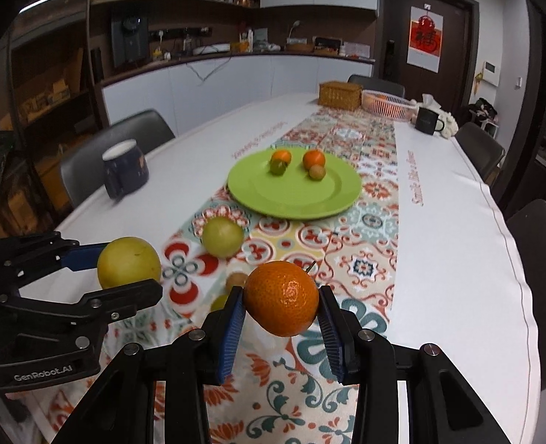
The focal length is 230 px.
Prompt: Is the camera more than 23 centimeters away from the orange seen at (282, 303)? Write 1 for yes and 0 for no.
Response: 0

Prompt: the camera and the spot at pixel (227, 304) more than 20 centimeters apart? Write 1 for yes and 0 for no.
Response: 0

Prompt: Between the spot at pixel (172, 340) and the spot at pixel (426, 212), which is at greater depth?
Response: spot at pixel (426, 212)

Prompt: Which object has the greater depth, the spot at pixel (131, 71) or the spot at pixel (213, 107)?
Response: spot at pixel (213, 107)

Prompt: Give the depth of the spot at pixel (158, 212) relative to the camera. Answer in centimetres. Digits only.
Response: 33.6

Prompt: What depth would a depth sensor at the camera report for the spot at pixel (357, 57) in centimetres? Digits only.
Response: 147.4

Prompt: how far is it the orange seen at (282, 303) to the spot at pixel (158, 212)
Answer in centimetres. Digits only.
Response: 31.1

